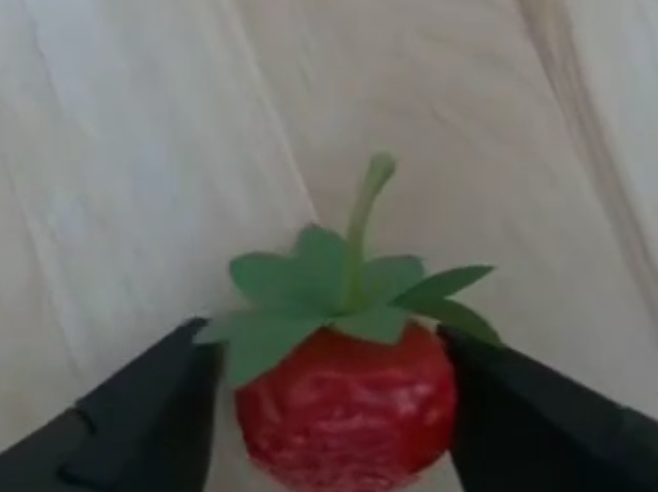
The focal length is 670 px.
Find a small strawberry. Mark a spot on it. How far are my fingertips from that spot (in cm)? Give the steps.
Where the fingertips would meet: pixel (330, 359), depth ≈ 11.0 cm
Small strawberry: pixel (338, 366), depth ≈ 8.9 cm
Ahead = object depth - fingertip depth = 8.9 - 11.0 = -2.1 cm
Right of the fingertips ≈ -0.1 cm
Down from the fingertips ≈ -0.3 cm
Straight-line distance = sqrt(ahead^2 + right^2 + down^2) = sqrt((-2.1)^2 + (-0.1)^2 + (-0.3)^2) = 2.1 cm
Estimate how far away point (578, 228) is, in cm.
11.0
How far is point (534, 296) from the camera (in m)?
0.109
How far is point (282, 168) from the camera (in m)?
0.109
